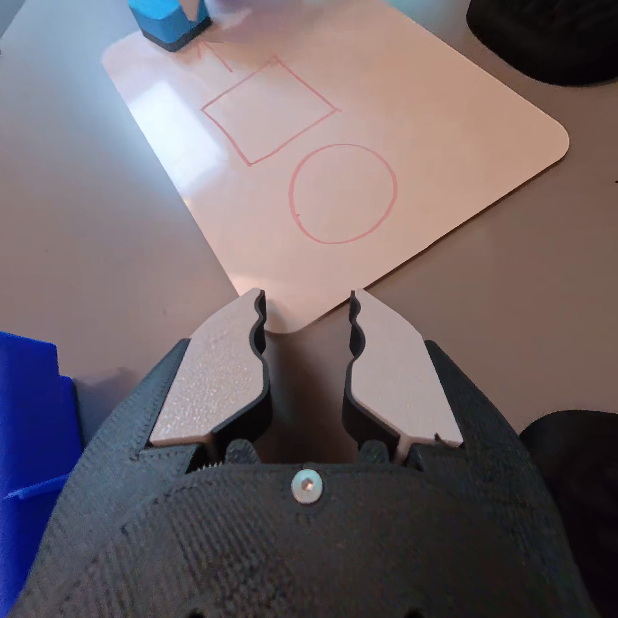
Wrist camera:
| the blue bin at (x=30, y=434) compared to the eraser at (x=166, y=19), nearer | blue bin |
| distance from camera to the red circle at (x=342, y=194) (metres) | 0.169 |
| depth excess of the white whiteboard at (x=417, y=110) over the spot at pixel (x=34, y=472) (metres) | 0.084 |
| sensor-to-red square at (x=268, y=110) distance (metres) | 0.197 |
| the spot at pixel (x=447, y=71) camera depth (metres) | 0.191 |
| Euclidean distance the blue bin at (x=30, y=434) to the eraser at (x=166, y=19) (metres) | 0.301 |
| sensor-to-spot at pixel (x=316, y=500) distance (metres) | 0.049 |
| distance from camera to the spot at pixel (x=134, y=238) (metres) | 0.175 |
